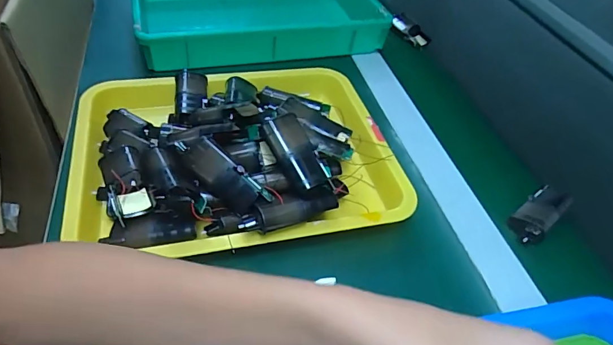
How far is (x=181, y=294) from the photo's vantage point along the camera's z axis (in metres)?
0.239

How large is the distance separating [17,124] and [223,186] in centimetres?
26.3

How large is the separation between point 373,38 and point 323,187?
33.8 cm

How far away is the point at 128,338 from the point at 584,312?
353 millimetres

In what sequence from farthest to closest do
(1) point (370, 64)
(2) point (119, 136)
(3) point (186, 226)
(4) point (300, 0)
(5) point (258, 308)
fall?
(4) point (300, 0), (1) point (370, 64), (2) point (119, 136), (3) point (186, 226), (5) point (258, 308)

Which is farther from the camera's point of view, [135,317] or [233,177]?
[233,177]

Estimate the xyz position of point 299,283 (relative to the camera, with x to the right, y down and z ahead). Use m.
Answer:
(-0.004, 0.061, 0.232)

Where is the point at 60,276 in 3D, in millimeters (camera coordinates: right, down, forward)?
(-150, 63, 250)

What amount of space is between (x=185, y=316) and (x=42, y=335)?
3.85 inches

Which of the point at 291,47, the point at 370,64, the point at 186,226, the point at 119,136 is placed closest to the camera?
the point at 186,226

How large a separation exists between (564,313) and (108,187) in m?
0.409

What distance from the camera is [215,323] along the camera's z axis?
238 millimetres

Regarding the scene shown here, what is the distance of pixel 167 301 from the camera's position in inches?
9.40

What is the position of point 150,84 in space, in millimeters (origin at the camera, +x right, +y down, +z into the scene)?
(-194, -109, 512)

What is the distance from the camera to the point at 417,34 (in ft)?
2.470

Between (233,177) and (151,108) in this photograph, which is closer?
(233,177)

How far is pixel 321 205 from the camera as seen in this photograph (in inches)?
15.36

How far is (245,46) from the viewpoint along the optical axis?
58.9 centimetres

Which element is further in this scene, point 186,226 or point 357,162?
point 357,162

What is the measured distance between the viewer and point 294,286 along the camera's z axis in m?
0.230

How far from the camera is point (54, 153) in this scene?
487 millimetres

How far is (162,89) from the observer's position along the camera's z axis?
1.684 ft

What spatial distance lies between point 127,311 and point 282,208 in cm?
16.3
